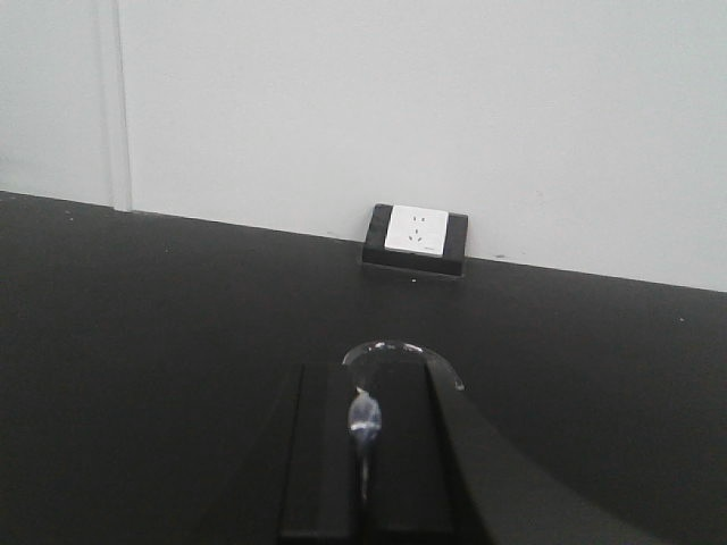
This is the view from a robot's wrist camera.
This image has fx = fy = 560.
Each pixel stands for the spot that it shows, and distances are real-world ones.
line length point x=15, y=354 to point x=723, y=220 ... 90.1 centimeters
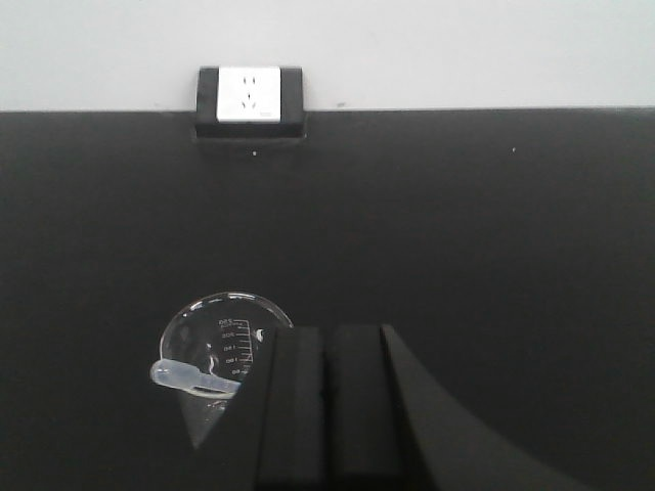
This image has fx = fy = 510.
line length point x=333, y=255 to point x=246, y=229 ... 10.2 centimeters
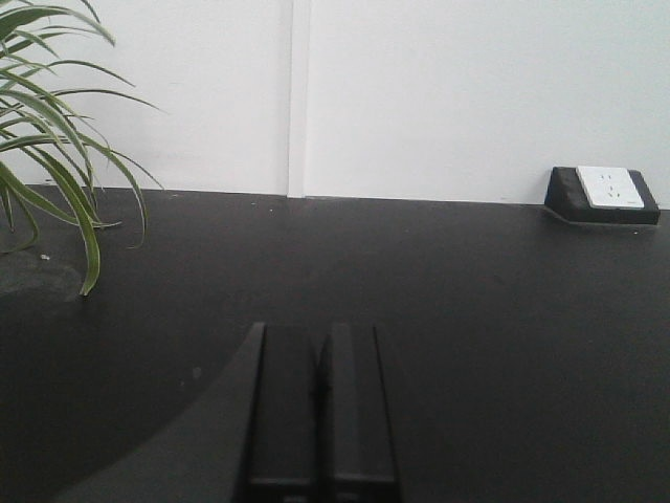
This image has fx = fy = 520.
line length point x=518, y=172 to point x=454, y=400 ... 58.4 centimeters
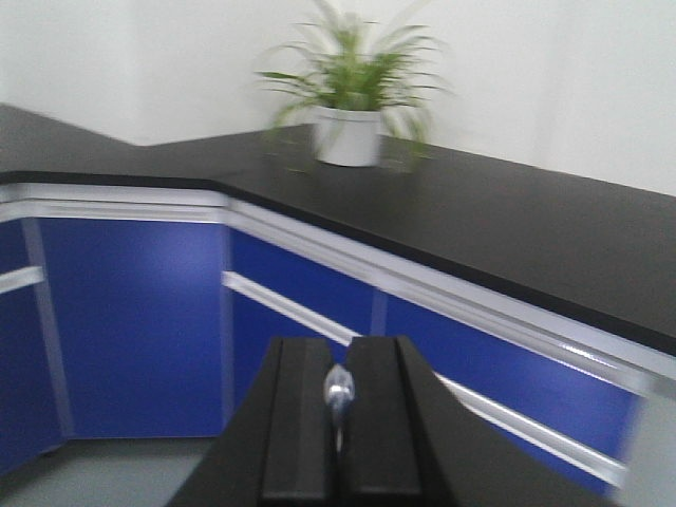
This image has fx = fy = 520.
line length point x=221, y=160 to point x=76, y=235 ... 34.2 centimeters
